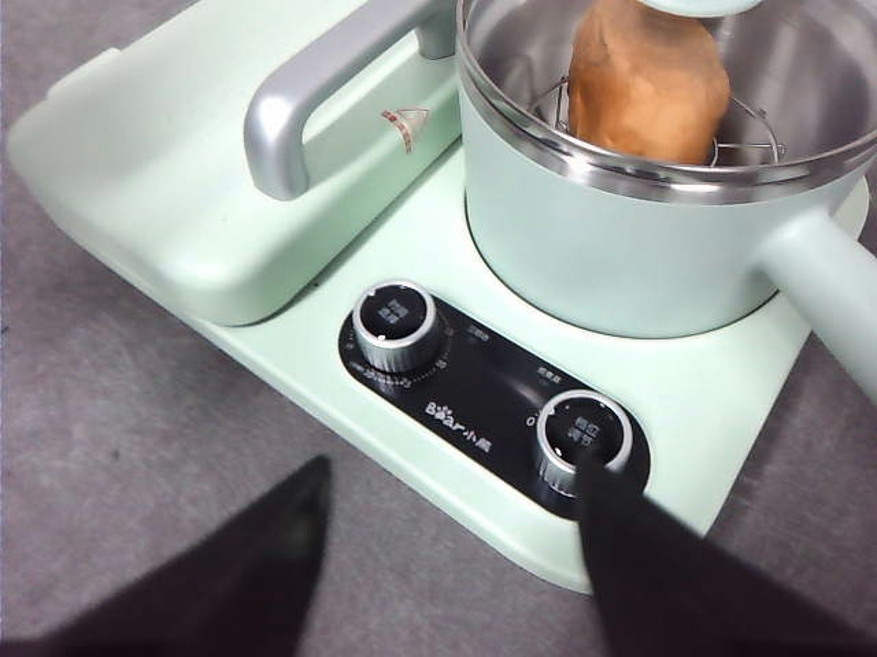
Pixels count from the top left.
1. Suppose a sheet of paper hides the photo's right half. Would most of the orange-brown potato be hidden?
yes
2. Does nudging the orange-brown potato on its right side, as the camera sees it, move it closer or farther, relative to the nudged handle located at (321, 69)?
closer
